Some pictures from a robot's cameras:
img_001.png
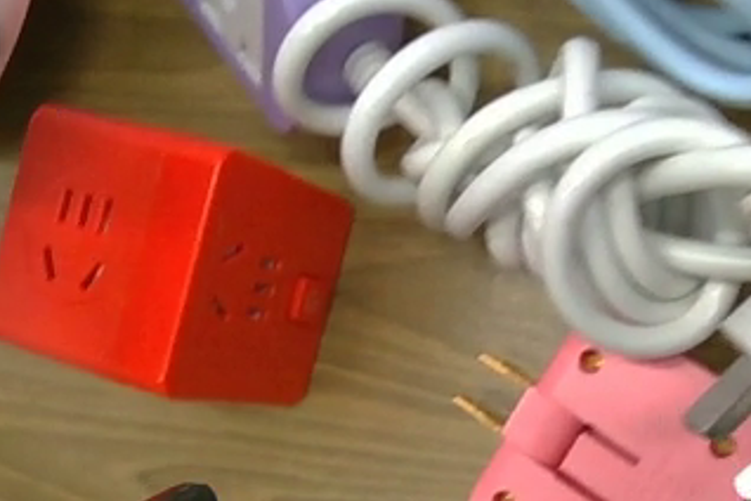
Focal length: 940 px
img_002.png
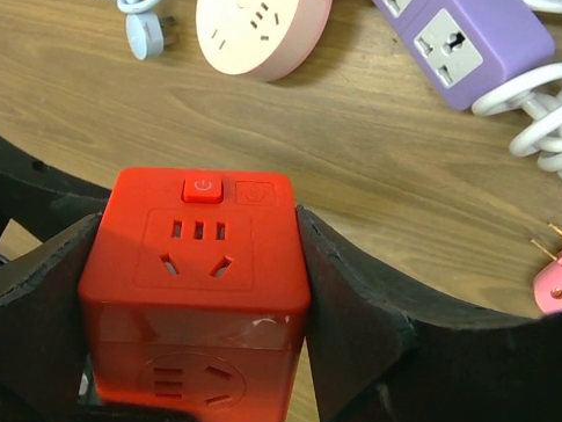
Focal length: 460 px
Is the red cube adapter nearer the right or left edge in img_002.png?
Left

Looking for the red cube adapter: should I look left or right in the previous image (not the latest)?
Left

